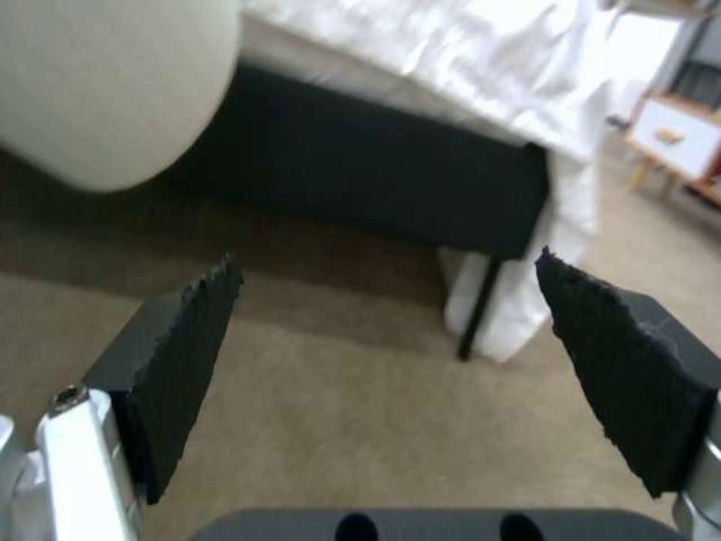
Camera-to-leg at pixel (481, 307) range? 68.0 cm.
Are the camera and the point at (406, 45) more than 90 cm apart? No.
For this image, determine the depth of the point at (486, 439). 61.0 cm.
